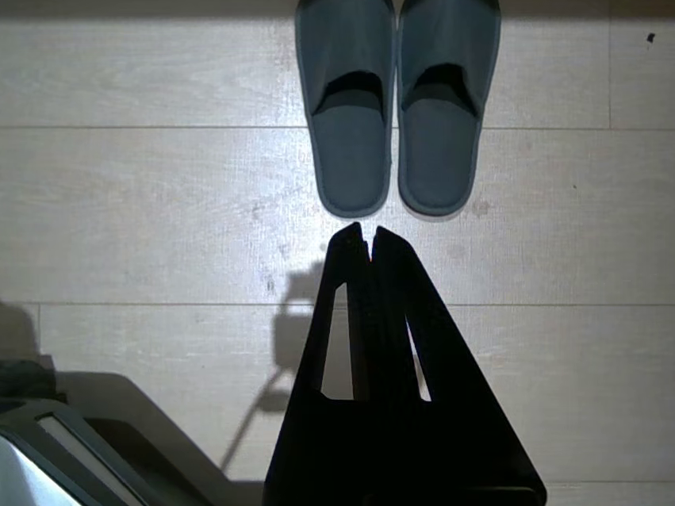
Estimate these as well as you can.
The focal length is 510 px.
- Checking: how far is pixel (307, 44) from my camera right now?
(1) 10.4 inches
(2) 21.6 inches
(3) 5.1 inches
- (2)
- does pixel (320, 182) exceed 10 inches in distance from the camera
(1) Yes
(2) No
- (1)
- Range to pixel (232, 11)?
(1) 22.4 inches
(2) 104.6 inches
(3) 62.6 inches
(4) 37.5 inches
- (1)
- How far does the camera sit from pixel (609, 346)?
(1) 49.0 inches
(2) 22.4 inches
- (2)
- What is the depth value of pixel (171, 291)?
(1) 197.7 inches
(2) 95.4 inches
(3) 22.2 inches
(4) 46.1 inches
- (3)
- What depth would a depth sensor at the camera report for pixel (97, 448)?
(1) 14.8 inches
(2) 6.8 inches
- (1)
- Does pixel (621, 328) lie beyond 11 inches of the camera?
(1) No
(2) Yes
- (2)
